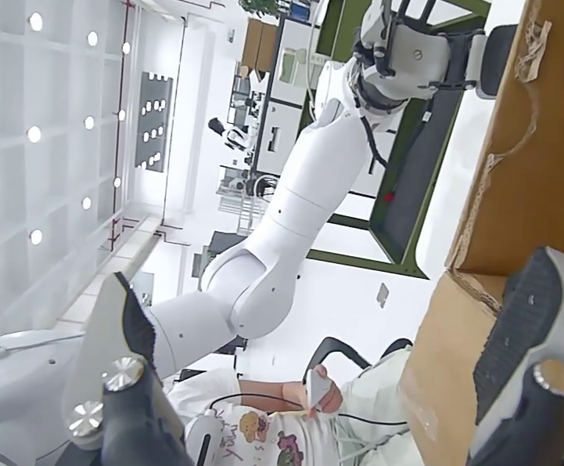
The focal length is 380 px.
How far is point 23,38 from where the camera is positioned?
518.5 centimetres

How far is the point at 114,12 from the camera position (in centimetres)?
676.3

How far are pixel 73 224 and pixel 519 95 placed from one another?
7436mm

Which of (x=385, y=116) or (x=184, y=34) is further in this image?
(x=184, y=34)

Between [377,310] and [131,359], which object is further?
[377,310]

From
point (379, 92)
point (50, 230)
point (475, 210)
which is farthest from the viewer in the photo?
point (50, 230)

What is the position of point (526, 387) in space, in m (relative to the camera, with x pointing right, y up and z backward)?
(0.048, -0.031, -0.066)

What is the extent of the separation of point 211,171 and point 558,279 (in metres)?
6.78

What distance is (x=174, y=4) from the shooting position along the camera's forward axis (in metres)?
6.58

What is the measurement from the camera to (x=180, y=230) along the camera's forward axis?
21.981 feet

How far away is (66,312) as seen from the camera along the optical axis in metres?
6.44

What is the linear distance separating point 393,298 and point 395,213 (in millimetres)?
951

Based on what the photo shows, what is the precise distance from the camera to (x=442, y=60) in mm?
319

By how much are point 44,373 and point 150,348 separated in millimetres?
343

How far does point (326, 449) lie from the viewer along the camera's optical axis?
0.77 meters

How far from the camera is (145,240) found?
6883 mm

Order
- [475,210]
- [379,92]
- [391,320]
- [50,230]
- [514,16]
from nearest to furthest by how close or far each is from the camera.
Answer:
[475,210] < [379,92] < [514,16] < [391,320] < [50,230]

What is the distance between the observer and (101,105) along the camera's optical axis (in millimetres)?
6977

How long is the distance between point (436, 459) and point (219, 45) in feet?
22.86

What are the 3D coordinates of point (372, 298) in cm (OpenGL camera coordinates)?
(53.6, -39.6, -224.2)

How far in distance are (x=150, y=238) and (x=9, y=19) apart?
11.443 feet

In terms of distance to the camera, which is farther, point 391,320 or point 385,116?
point 391,320

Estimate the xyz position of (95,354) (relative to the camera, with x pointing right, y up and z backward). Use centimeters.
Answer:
(-4.7, -3.0, -9.8)
